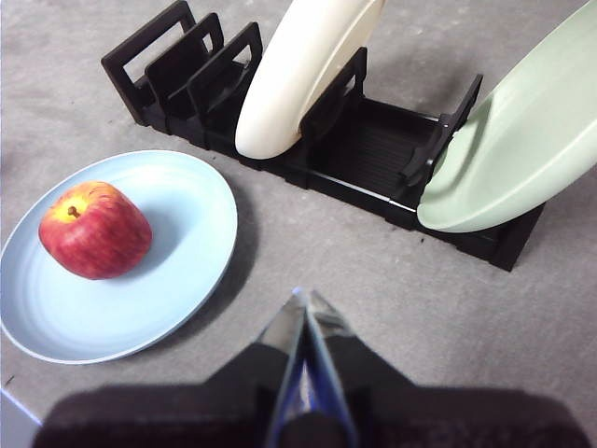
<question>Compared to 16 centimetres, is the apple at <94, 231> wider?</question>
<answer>No</answer>
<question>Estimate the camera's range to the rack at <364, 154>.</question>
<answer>The distance between the lens and the rack at <364, 154> is 39.1 centimetres.</answer>
